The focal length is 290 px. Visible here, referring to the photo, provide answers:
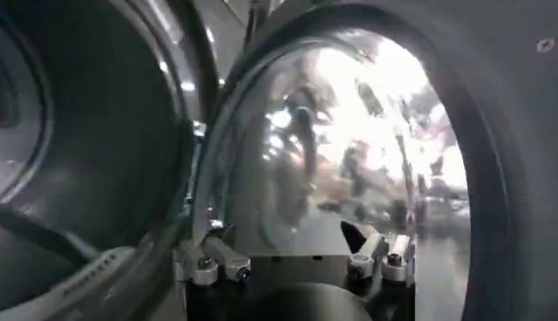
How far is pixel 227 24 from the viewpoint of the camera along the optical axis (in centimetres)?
56.0
